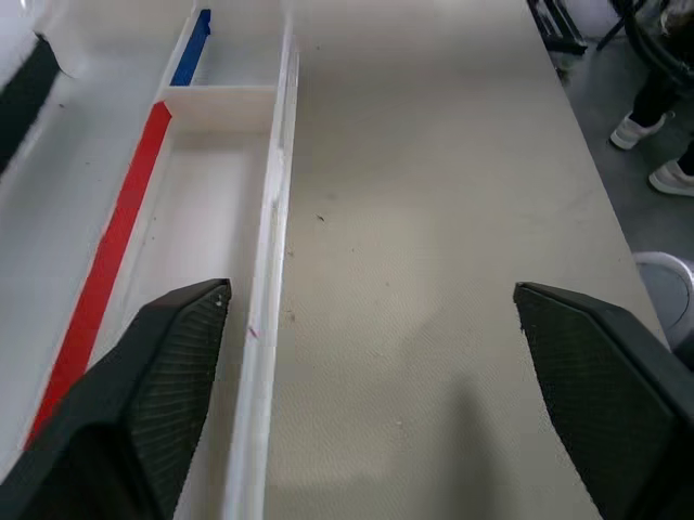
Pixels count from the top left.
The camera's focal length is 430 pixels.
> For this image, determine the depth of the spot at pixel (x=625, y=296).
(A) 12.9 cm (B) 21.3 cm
(A)
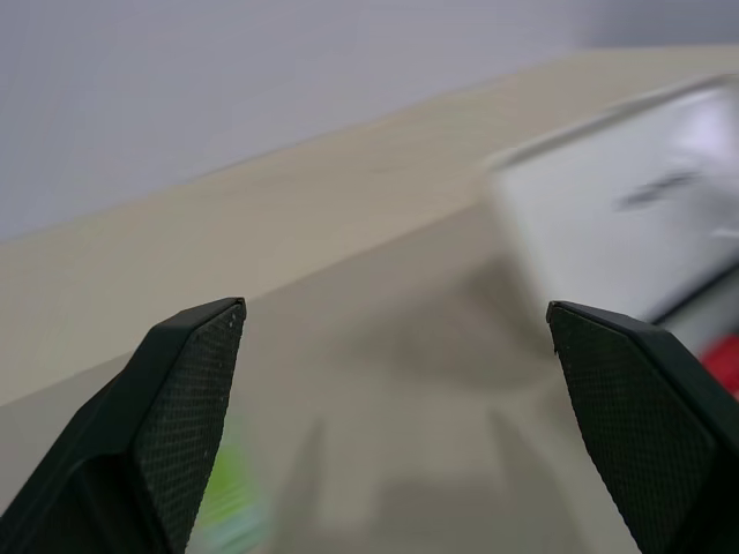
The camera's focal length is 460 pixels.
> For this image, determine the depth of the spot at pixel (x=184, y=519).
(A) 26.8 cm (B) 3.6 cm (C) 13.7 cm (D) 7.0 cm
(D)
